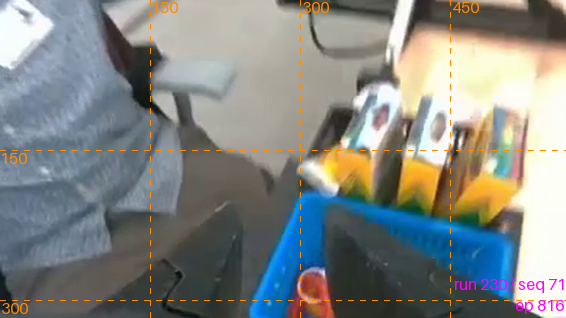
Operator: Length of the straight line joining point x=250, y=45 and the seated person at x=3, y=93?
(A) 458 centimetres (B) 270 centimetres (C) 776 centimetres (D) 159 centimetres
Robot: (D) 159 centimetres
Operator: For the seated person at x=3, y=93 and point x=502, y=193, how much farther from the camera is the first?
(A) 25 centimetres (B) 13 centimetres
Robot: (A) 25 centimetres
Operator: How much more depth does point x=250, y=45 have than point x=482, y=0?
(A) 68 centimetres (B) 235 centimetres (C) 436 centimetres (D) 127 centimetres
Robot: (D) 127 centimetres
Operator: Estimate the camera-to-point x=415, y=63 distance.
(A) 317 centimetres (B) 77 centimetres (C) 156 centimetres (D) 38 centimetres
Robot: (B) 77 centimetres
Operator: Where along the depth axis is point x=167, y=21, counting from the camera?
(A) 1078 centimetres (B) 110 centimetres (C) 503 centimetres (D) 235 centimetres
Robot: (D) 235 centimetres
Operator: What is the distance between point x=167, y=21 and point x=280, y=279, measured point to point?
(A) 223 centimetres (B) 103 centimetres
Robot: (A) 223 centimetres
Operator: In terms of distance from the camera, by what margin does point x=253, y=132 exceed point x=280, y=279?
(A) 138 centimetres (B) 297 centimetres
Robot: (A) 138 centimetres
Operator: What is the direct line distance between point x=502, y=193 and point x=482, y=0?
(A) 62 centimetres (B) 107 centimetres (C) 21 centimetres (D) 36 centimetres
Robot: (A) 62 centimetres
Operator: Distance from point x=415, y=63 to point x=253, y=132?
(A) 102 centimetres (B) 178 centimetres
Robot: (A) 102 centimetres
